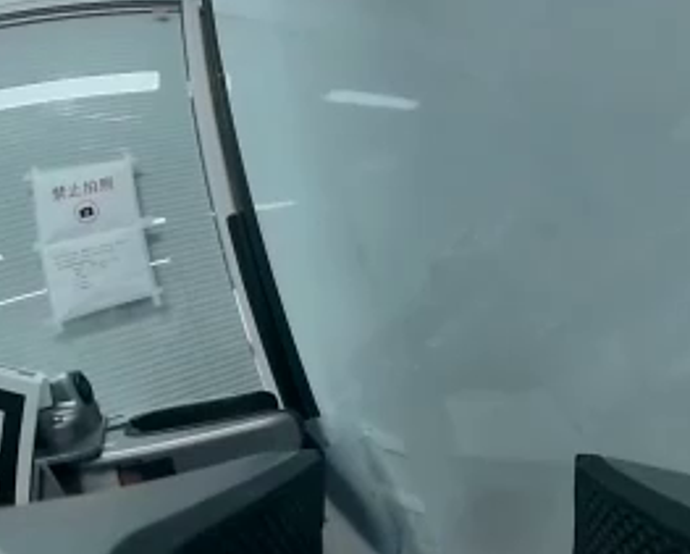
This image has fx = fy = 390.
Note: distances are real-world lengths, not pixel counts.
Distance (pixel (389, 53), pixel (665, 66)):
10.6 cm
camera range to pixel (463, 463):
16.7 cm
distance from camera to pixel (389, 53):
14.7 cm
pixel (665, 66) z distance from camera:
6.7 cm
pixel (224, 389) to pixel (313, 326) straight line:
109.8 cm
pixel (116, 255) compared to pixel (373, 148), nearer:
pixel (373, 148)
